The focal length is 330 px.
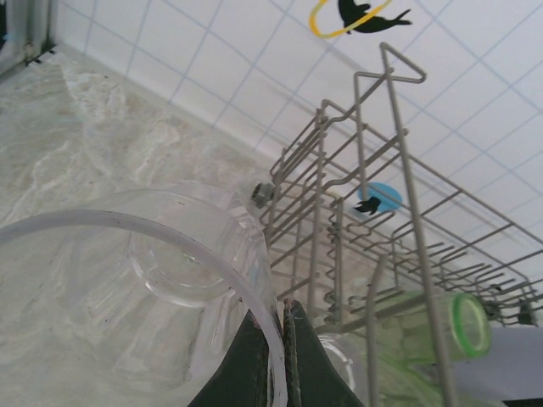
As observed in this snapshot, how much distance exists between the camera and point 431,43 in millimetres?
398

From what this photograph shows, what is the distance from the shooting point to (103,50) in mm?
463

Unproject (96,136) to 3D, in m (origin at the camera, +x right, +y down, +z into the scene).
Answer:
(-0.204, -0.081, 0.387)

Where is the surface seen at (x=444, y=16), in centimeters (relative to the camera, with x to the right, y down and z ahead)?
(19.9, -21.6, 37.6)

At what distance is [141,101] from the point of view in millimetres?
455

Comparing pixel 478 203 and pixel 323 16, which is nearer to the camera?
pixel 323 16

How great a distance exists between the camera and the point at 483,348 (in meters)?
0.33

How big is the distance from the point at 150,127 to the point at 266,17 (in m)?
0.20

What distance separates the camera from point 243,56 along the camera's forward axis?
44.3 cm

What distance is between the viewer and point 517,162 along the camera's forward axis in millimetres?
499

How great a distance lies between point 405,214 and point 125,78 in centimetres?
51.7

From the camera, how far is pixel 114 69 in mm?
480

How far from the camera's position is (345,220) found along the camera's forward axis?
0.57 meters

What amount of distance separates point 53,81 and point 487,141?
58.8 centimetres

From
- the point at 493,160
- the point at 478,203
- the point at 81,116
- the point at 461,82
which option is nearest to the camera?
the point at 81,116

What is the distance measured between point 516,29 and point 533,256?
46.1cm

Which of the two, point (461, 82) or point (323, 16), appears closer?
point (323, 16)

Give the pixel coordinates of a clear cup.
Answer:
(162, 280)
